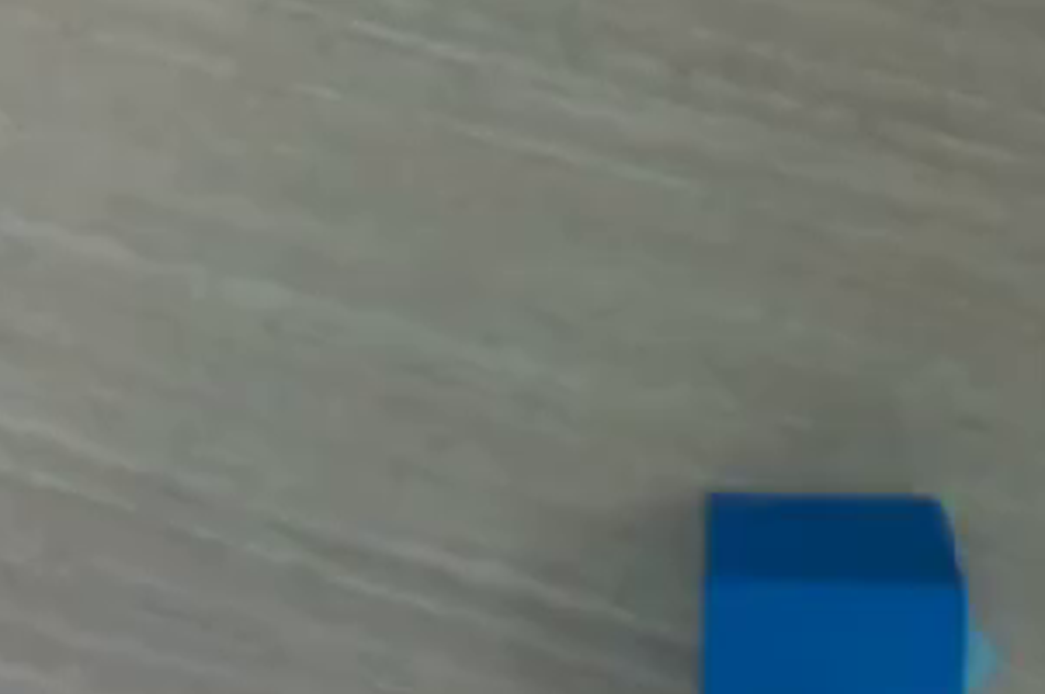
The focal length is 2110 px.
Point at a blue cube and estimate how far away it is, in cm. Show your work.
Position in the image: (831, 591)
Edge pixels: (702, 658), (966, 664)
Apparent size = sqrt((966 - 702)**2 + (664 - 658)**2) = 264 px
True size ~ 2.5 cm
Distance from the camera = focal length * true size / apparent size = 2110 * 2.5 / 264 = 20.0 cm
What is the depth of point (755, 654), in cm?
20.4
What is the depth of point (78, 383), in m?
0.227
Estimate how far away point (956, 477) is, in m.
0.224
